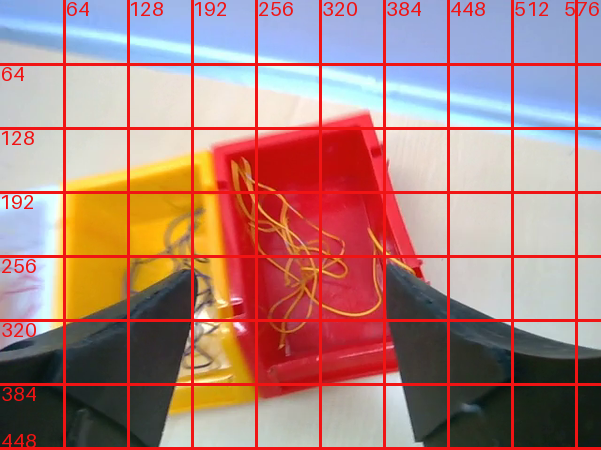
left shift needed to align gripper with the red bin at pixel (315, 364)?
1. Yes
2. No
2
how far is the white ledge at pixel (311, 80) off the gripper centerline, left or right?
16 mm right.
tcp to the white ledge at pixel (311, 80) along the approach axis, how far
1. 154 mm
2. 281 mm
2
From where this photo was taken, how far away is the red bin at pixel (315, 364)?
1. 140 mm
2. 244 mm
2
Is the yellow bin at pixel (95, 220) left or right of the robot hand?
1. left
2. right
1
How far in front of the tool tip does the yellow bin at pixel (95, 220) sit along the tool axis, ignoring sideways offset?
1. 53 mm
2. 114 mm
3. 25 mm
2
